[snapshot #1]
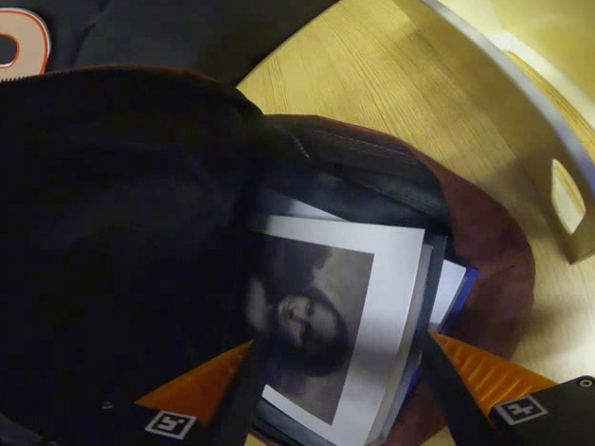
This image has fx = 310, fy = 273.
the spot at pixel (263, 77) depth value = 449 mm.
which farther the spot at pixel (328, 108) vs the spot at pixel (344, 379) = The spot at pixel (328, 108).
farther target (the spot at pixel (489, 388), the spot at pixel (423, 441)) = The spot at pixel (423, 441).
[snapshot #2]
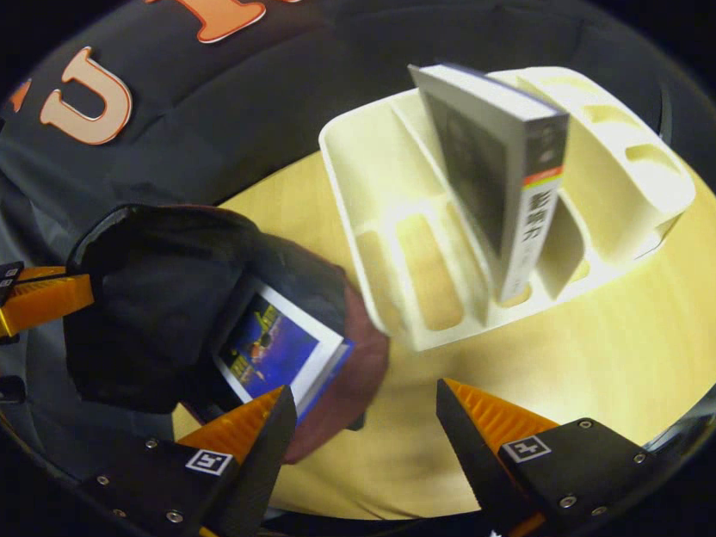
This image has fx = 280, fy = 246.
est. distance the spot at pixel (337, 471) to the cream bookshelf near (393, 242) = 368 mm.
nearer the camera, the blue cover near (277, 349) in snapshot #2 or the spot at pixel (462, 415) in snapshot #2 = The spot at pixel (462, 415) in snapshot #2.
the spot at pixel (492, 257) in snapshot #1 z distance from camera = 174 mm.
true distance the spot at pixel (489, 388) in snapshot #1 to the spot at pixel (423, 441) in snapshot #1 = 181 mm.
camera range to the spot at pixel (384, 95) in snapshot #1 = 273 mm.
